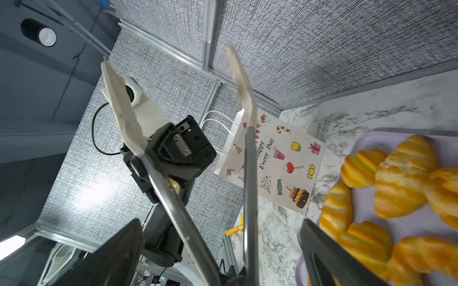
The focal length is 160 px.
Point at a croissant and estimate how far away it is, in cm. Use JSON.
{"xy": [361, 163], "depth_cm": 32.0}
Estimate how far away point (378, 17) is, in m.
0.309
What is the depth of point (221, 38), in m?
0.585
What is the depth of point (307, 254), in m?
0.084
